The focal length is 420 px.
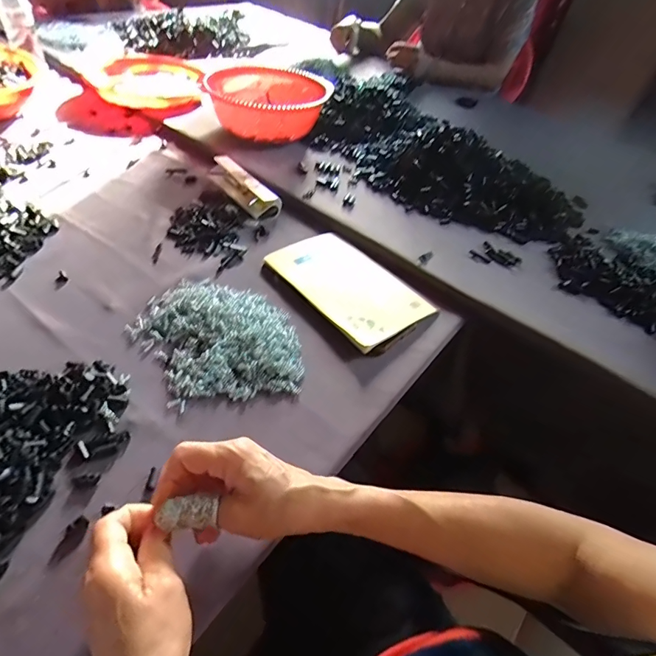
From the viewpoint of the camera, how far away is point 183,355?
1.504 feet

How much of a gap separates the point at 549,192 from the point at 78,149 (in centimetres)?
83.8

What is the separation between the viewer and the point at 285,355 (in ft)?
1.540

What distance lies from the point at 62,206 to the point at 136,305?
0.255 metres

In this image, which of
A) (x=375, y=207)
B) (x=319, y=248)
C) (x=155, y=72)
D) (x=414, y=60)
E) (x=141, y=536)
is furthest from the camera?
(x=414, y=60)

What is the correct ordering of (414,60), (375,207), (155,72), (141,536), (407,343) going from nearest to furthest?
1. (141,536)
2. (407,343)
3. (375,207)
4. (155,72)
5. (414,60)

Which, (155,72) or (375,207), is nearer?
(375,207)

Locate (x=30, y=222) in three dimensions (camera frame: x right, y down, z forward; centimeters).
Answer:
(-41.5, -14.6, 58.6)

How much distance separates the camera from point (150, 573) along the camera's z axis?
26.2cm

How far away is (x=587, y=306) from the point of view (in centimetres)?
59.8

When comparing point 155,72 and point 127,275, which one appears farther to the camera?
point 155,72

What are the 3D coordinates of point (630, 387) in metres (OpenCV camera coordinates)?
(0.361, 0.071, 0.501)

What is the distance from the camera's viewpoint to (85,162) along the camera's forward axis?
0.730 metres

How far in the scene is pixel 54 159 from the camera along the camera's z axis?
0.724 meters

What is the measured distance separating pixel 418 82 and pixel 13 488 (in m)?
1.351

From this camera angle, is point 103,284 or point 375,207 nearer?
point 103,284

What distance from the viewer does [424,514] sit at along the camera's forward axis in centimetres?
31.3

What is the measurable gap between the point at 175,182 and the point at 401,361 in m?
0.502

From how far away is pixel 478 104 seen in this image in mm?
1185

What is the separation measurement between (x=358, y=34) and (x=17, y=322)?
1.318 m

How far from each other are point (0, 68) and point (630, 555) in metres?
1.180

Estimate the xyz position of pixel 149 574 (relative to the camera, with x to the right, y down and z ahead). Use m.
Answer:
(-0.111, 0.153, 0.262)

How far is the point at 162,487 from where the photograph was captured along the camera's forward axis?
30.1 cm
